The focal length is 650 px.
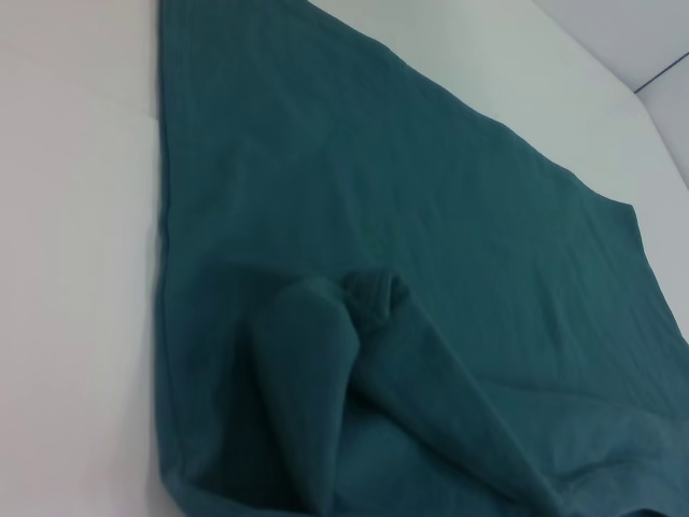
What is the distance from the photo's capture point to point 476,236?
1.430ft

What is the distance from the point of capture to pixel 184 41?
0.337 metres

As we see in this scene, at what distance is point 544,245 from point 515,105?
18.7cm

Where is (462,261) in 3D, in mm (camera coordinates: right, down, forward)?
(77, -1, 406)

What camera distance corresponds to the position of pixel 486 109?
22.45 inches

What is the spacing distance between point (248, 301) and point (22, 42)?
13.9 cm

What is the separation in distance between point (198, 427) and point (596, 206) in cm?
50.2

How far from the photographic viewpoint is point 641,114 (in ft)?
3.208

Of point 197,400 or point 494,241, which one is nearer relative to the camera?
point 197,400

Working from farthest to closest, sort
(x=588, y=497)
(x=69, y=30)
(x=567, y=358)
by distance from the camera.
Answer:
(x=567, y=358) > (x=588, y=497) > (x=69, y=30)

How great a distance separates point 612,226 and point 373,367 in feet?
1.372

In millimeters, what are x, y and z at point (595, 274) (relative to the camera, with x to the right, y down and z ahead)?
(209, 9, 533)

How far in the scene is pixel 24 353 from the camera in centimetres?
20.3

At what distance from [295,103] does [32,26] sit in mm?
141

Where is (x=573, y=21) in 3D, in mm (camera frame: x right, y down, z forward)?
(324, -332, 909)

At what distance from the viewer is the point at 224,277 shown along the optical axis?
0.877 feet

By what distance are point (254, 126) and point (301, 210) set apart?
0.169ft

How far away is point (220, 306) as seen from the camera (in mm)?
258

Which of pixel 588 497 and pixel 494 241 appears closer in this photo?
pixel 588 497

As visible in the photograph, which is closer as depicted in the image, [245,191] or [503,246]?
[245,191]

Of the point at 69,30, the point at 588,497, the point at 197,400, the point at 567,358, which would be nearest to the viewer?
the point at 197,400

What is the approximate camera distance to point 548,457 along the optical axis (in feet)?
1.159

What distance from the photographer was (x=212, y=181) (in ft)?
0.965
